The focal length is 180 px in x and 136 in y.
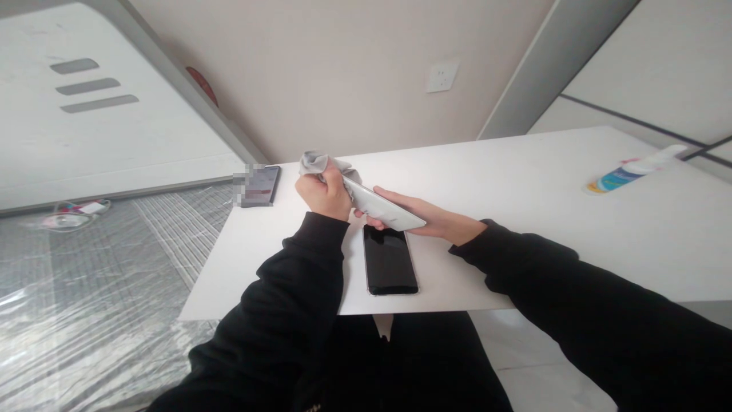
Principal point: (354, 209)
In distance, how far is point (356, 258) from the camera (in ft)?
0.954

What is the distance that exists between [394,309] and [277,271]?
16.2 cm

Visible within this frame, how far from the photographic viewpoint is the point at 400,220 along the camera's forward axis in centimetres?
24.3

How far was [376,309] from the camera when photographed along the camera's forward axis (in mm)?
237

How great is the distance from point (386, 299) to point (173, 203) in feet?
3.068

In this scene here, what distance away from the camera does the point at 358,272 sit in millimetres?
275

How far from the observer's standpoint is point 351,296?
0.840ft

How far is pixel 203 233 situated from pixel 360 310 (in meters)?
0.625

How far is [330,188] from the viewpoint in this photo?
0.704 ft

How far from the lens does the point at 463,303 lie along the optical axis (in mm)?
225

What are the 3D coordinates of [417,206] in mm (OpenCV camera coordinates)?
(79, -5, 227)

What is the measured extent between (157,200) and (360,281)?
0.989 metres

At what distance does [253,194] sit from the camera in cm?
42.1

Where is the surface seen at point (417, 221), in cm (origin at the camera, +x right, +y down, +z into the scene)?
(7.8, 2.1, 22.6)

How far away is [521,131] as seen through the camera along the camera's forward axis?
0.671 meters

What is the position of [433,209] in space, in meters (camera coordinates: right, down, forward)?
(0.100, 0.001, 0.229)
